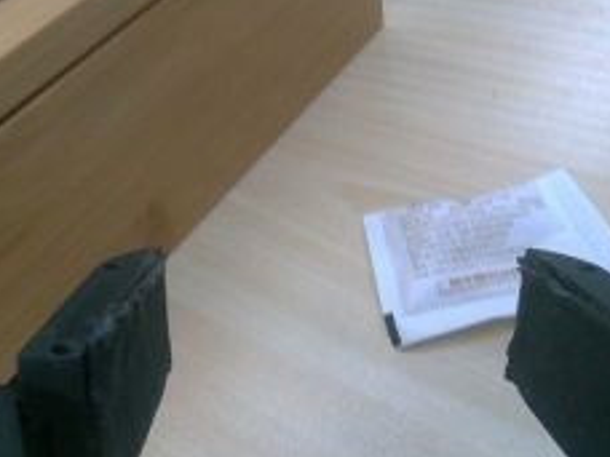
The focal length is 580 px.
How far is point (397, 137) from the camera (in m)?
0.216
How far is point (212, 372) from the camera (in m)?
0.170
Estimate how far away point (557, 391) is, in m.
0.086
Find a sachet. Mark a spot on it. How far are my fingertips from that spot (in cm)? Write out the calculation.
Where the fingertips would meet: pixel (334, 280), depth ≈ 11.2 cm
Sachet: pixel (469, 252), depth ≈ 17.2 cm
Ahead = object depth − fingertip depth = 17.2 − 11.2 = 6.0 cm
Right of the fingertips ≈ 4.5 cm
Down from the fingertips ≈ -0.5 cm
Straight-line distance = √(ahead² + right² + down²) = √(6.0² + 4.5² + (-0.5)²) = 7.5 cm
